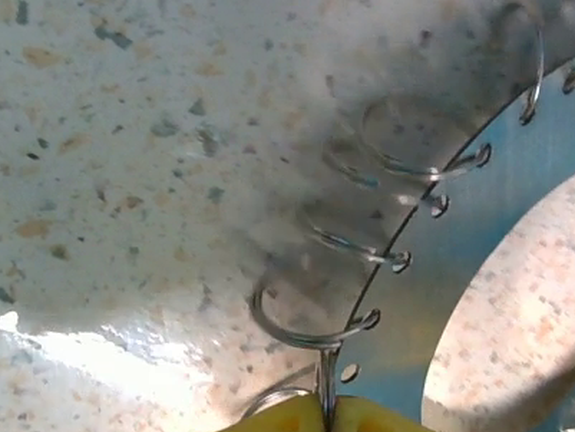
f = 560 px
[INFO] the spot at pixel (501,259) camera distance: 0.136 metres
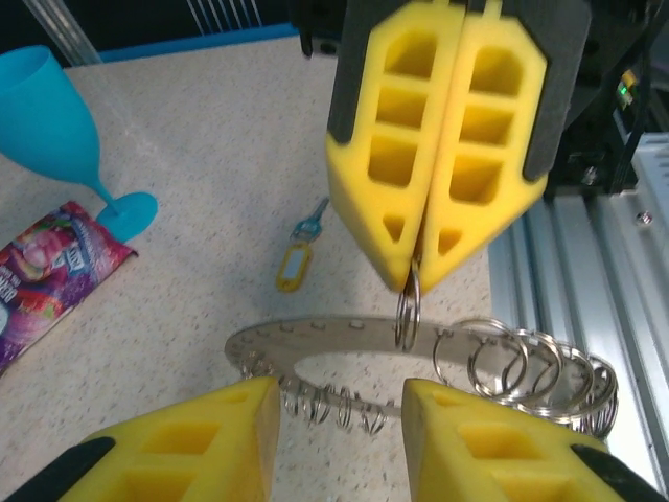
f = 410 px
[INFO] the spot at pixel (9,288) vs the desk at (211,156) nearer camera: The spot at pixel (9,288)
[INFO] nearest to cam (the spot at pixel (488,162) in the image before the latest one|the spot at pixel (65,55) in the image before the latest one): The spot at pixel (65,55) in the image before the latest one
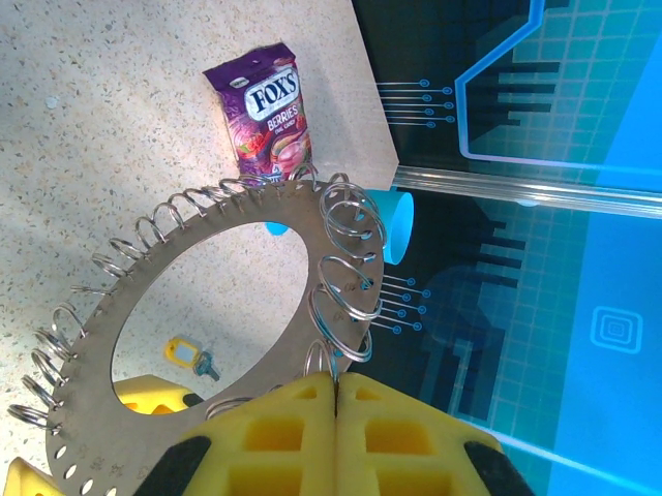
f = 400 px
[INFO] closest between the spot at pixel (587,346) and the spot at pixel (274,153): The spot at pixel (274,153)
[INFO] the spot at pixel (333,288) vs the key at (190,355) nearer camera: The spot at pixel (333,288)
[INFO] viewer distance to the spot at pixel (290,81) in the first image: 0.096 metres
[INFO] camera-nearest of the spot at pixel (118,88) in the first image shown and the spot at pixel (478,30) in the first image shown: The spot at pixel (118,88) in the first image shown
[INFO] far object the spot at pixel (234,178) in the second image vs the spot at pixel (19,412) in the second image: The spot at pixel (234,178) in the second image
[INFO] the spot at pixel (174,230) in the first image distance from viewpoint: 0.098 metres
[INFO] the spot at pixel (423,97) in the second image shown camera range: 0.089 metres
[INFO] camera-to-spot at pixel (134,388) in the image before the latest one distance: 0.310 metres
